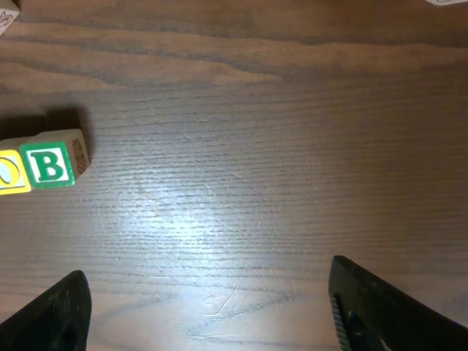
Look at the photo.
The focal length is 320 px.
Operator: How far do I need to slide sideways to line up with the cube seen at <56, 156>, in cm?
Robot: left 8.9 cm
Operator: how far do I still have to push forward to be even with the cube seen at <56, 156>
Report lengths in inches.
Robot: 4.4 in
